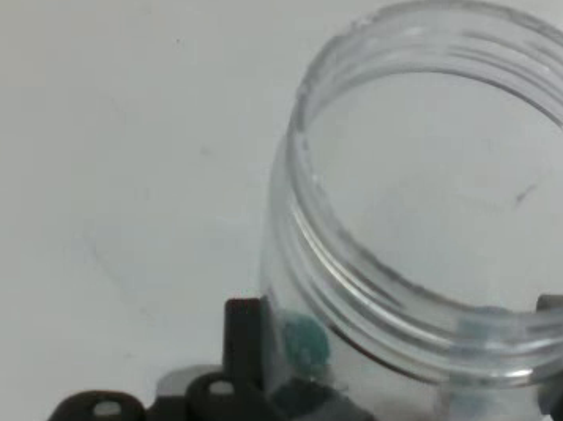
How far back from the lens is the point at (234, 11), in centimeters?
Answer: 70.5 cm.
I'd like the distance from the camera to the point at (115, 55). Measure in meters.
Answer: 0.669 m.
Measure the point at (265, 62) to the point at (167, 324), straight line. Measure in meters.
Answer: 0.224 m.
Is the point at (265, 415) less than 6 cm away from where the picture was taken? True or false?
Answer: False.
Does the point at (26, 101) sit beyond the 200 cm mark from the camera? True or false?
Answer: False.
